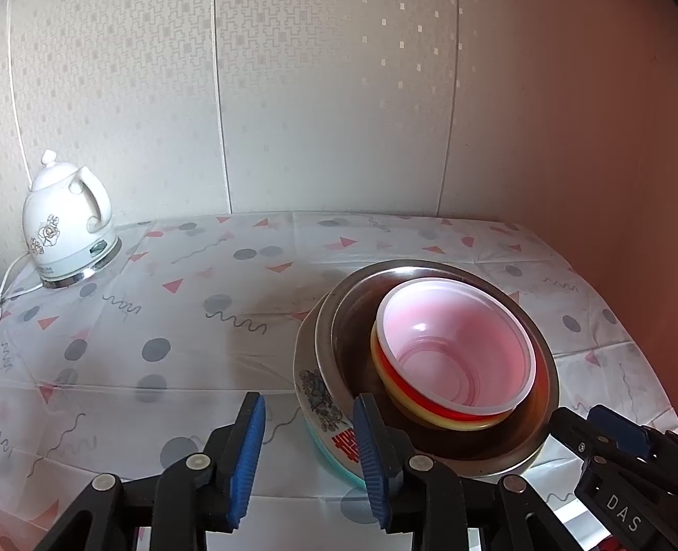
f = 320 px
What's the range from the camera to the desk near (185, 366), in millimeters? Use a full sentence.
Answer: The desk near (185, 366) lies at roughly 251 millimeters from the camera.
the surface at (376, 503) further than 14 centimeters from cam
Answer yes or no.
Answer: No
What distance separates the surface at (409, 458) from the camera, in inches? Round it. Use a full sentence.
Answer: In camera coordinates, the surface at (409, 458) has a depth of 3 inches.
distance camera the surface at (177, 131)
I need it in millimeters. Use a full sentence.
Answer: In this image, the depth of the surface at (177, 131) is roughly 425 millimeters.
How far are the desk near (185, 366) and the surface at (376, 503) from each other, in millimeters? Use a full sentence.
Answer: The vector from the desk near (185, 366) to the surface at (376, 503) has a length of 236 millimeters.
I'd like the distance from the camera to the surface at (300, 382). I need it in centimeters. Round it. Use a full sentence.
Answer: Along the camera's viewing axis, the surface at (300, 382) is 18 centimeters out.
